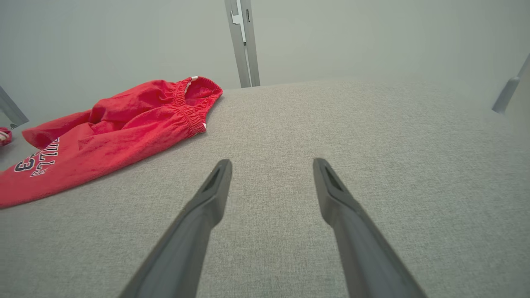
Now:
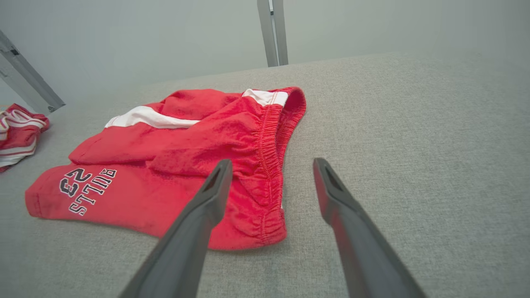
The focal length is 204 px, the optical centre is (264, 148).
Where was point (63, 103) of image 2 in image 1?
[27, 120]
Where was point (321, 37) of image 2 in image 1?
[289, 65]
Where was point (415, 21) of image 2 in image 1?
[369, 54]
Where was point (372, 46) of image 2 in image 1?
[334, 74]
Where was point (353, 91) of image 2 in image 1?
[310, 107]
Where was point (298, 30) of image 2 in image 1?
[268, 58]
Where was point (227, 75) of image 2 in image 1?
hidden
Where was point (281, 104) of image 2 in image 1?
moved
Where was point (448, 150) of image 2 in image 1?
[385, 153]
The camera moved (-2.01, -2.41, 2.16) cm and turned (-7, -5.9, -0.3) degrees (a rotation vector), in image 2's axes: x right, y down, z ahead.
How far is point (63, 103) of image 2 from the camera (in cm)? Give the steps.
Match in image 1: (27, 120)
Lens distortion: too large to triangulate
Depth ≈ 90.9 cm
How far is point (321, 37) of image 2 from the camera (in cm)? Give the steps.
Match in image 1: (289, 65)
Lens distortion: small
With the camera's turn undone = (289, 65) rotated by (7, 5.9, 0.3) degrees = (313, 32)
Parallax in x = 313 − 321 = -8 px, too small to triangulate
Depth ≈ 66.4 cm
